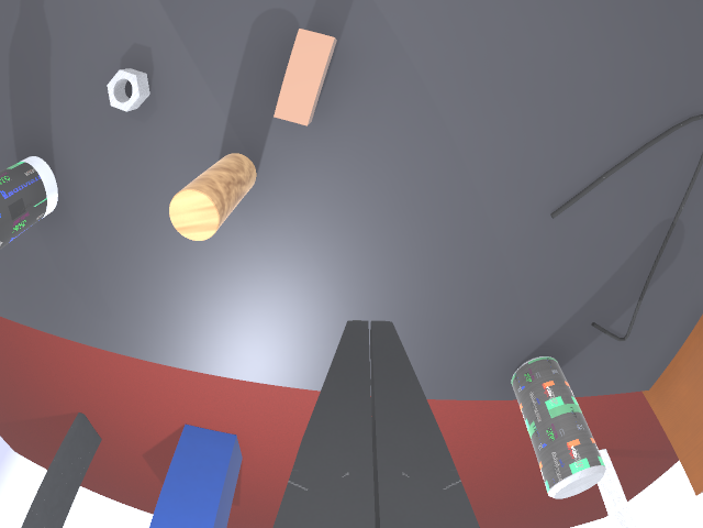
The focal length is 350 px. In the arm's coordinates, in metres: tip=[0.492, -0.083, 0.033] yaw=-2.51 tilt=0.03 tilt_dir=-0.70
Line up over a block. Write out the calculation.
Block: at (304, 76)
Going straight down, the gripper lands at: (365, 200)
Offset right in the picture ≈ -0.036 m
Offset up in the picture ≈ 0.081 m
Picture right, in the arm's axes = (cos(yaw), sin(yaw)) = (cos(-2.51), sin(-2.51)) = (-0.807, -0.590)
Picture up, in the arm's axes = (-sin(yaw), cos(yaw)) = (0.590, -0.807)
Move = offset right · picture right + offset up · picture up = -0.036 · (-0.807, -0.590) + 0.081 · (0.590, -0.807) = (0.077, -0.044) m
Target = tip + move = (0.492, -0.083) + (0.077, -0.044) = (0.569, -0.127) m
Distance to move = √(0.077² + (-0.044)²) = 0.089 m
Already lined up (within 0.02 m)? 0.089 ≥ 0.02, so no
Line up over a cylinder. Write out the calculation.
Cylinder: at (212, 197)
Going straight down, the gripper lands at: (365, 200)
Offset right in the picture ≈ -0.075 m
Offset up in the picture ≈ 0.028 m
Picture right, in the arm's axes = (cos(yaw), sin(yaw)) = (cos(-2.51), sin(-2.51)) = (-0.807, -0.590)
Picture up, in the arm's axes = (-sin(yaw), cos(yaw)) = (0.590, -0.807)
Move = offset right · picture right + offset up · picture up = -0.075 · (-0.807, -0.590) + 0.028 · (0.590, -0.807) = (0.077, 0.022) m
Target = tip + move = (0.492, -0.083) + (0.077, 0.022) = (0.569, -0.061) m
Distance to move = √(0.077² + 0.022²) = 0.080 m
Already lined up (within 0.02 m)? 0.080 ≥ 0.02, so no
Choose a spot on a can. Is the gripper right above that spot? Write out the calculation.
Can: at (557, 429)
Going straight down, the gripper lands at: (365, 200)
Offset right in the picture ≈ 0.165 m
Offset up in the picture ≈ -0.150 m
Picture right, in the arm's axes = (cos(yaw), sin(yaw)) = (cos(-2.51), sin(-2.51)) = (-0.807, -0.590)
Picture up, in the arm's axes = (-sin(yaw), cos(yaw)) = (0.590, -0.807)
Move = offset right · picture right + offset up · picture up = 0.165 · (-0.807, -0.590) + (-0.150) · (0.590, -0.807) = (-0.222, 0.024) m
Target = tip + move = (0.492, -0.083) + (-0.222, 0.024) = (0.270, -0.059) m
Distance to move = √((-0.222)² + 0.024²) = 0.223 m
Lined up (within 0.02 m)? 0.223 ≥ 0.02, so no
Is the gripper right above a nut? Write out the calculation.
Nut: at (120, 89)
Going straight down, the gripper lands at: (365, 200)
Offset right in the picture ≈ -0.168 m
Offset up in the picture ≈ 0.087 m
Picture right, in the arm's axes = (cos(yaw), sin(yaw)) = (cos(-2.51), sin(-2.51)) = (-0.807, -0.590)
Picture up, in the arm's axes = (-sin(yaw), cos(yaw)) = (0.590, -0.807)
Move = offset right · picture right + offset up · picture up = -0.168 · (-0.807, -0.590) + 0.087 · (0.590, -0.807) = (0.187, 0.029) m
Target = tip + move = (0.492, -0.083) + (0.187, 0.029) = (0.679, -0.054) m
Distance to move = √(0.187² + 0.029²) = 0.189 m
Lined up (within 0.02 m)? 0.189 ≥ 0.02, so no
